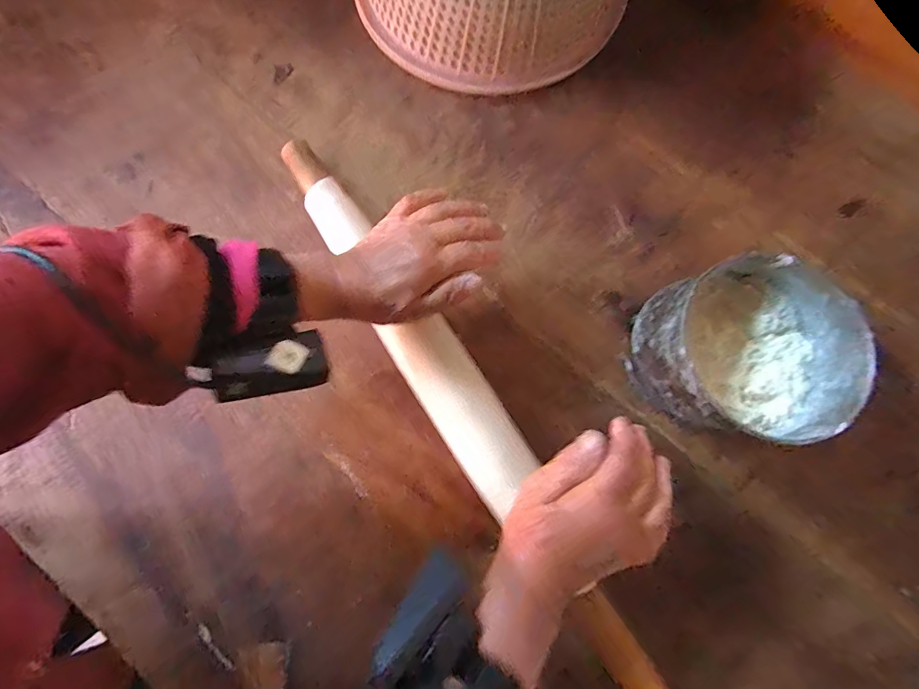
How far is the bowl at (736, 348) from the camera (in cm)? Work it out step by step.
Edge pixels: (626, 355), (878, 355)
True span ≈ 20.6 cm
Apparent span = 878 − 626 = 252 px
Focal length ≈ 450 px
Distance = focal length × true span / apparent span = 450 × 20.6 / 252 = 36.8 cm
